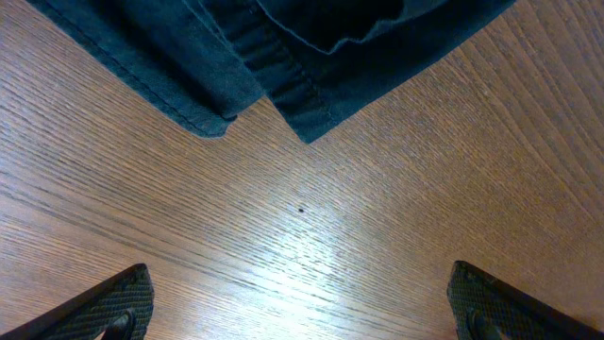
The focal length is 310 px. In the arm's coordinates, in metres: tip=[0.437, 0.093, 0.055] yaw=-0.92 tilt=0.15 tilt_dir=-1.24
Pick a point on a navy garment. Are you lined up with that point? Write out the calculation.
Navy garment: at (206, 55)
Going straight down, the gripper lands at: (282, 177)
Offset right in the picture ≈ -0.023 m
Offset up in the picture ≈ 0.062 m
Picture right, in the arm's axes = (cos(yaw), sin(yaw)) = (cos(-0.92), sin(-0.92)) = (0.606, -0.796)
Picture up, in the arm's axes = (-sin(yaw), cos(yaw)) = (0.796, 0.606)
Move = offset right · picture right + offset up · picture up = -0.023 · (0.606, -0.796) + 0.062 · (0.796, 0.606) = (0.035, 0.056) m
Target = tip + move = (0.437, 0.093) + (0.035, 0.056) = (0.472, 0.149) m
Distance to move = √(0.035² + 0.056²) = 0.066 m
Lined up (within 0.02 m)? 0.066 ≥ 0.02, so no
